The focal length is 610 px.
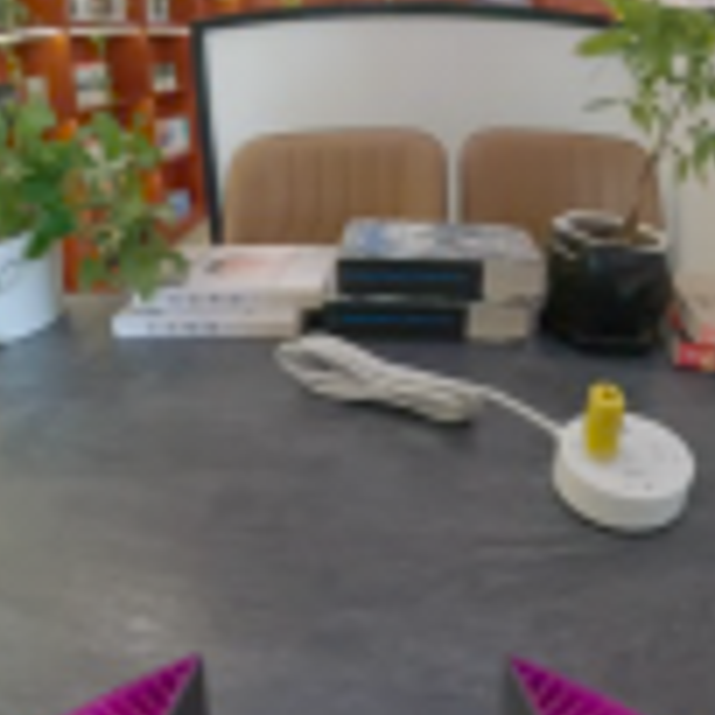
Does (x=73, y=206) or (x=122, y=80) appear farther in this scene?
(x=122, y=80)

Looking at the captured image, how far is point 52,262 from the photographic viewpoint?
2.312 feet

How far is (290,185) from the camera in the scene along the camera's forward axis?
1104 mm

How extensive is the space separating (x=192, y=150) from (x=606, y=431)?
407.9cm

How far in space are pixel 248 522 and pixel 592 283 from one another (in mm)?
381

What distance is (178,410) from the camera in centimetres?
52.5

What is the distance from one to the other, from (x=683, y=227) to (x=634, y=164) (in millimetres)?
182

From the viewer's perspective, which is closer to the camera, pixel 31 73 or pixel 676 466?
pixel 676 466

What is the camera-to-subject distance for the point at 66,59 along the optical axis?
227.2 centimetres

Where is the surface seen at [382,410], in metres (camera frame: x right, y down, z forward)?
(0.021, 0.043, 0.512)

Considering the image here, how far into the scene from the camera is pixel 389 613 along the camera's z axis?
324mm

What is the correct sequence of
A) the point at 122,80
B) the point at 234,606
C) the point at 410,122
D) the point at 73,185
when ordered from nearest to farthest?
the point at 234,606 → the point at 73,185 → the point at 410,122 → the point at 122,80

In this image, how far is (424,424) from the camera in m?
0.490

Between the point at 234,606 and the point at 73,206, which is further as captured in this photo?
the point at 73,206

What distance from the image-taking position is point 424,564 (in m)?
0.356

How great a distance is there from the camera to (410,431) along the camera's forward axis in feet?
1.587

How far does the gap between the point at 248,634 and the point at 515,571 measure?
0.163m

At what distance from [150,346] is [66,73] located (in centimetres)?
233.5

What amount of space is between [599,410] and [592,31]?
4.645 feet

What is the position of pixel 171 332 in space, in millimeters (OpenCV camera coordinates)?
(-203, -30, 653)

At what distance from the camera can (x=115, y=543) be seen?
379 millimetres

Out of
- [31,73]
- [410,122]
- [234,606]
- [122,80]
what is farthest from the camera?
[122,80]

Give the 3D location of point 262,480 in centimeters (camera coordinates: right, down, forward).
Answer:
(-6.9, 8.8, 43.6)
